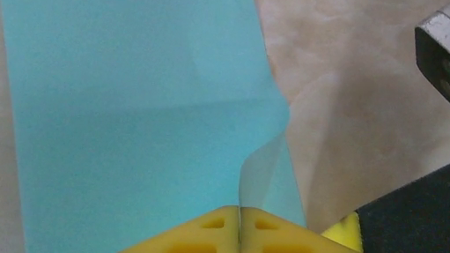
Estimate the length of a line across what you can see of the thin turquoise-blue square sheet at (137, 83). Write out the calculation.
Actual span: about 9.8 cm
Opposite edges: (11, 97), (269, 70)
Span in pixels = sqrt((269 - 11)^2 + (97 - 70)^2) = 259 px
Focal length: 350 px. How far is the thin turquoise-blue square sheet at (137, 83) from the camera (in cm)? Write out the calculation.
Depth = focal length * actual span / span in pixels = 350 * 9.8 / 259 = 13.2 cm
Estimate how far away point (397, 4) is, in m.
0.196
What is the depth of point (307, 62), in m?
0.162
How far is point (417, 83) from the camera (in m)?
0.185
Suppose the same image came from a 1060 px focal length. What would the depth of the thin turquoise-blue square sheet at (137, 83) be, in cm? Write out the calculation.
Depth = focal length * actual span / span in pixels = 1060 * 9.8 / 259 = 40.1 cm
